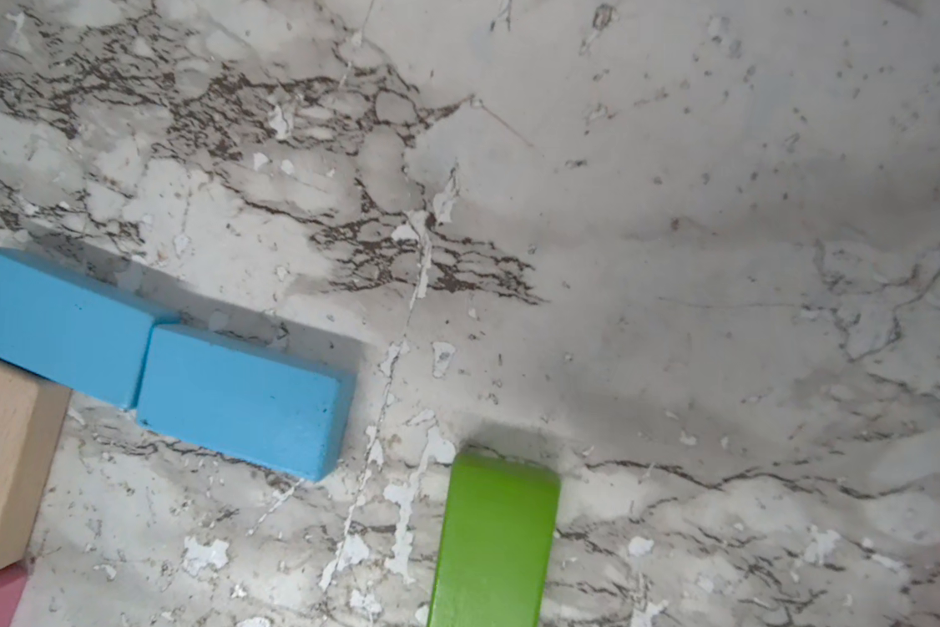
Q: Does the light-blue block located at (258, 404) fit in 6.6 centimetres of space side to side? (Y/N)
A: Y.
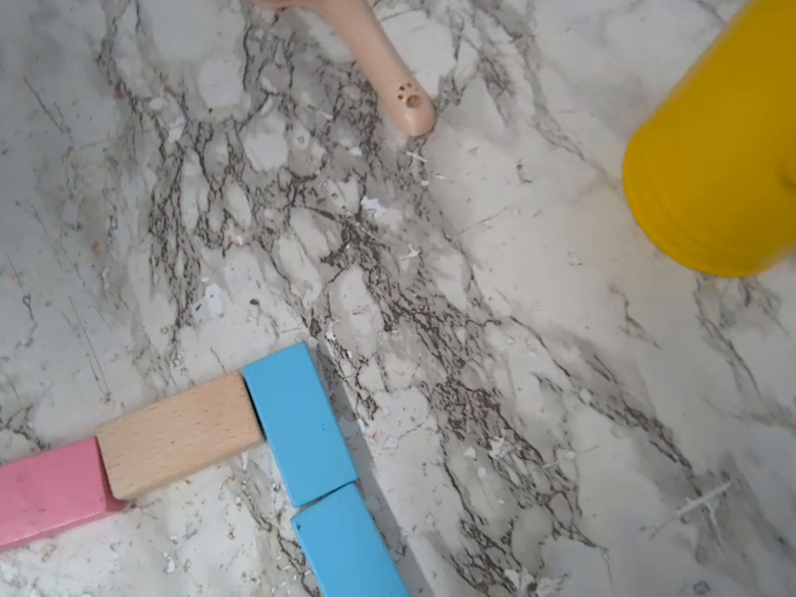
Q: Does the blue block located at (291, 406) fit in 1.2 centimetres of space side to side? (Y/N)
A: N.
